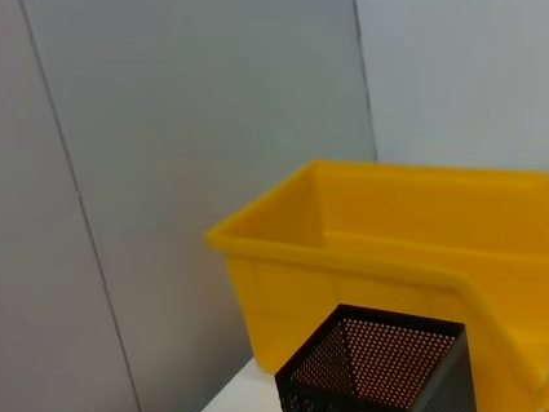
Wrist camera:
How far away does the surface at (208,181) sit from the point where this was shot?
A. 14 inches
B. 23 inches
B
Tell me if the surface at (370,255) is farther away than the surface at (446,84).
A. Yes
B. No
B
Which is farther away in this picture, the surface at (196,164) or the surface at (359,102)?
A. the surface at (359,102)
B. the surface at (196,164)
A
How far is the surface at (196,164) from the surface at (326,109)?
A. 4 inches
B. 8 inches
B
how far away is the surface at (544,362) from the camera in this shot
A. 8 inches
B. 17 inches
B
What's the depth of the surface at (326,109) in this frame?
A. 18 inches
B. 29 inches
B
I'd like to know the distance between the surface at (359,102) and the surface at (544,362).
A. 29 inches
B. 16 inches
B
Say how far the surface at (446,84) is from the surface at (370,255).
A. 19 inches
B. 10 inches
B
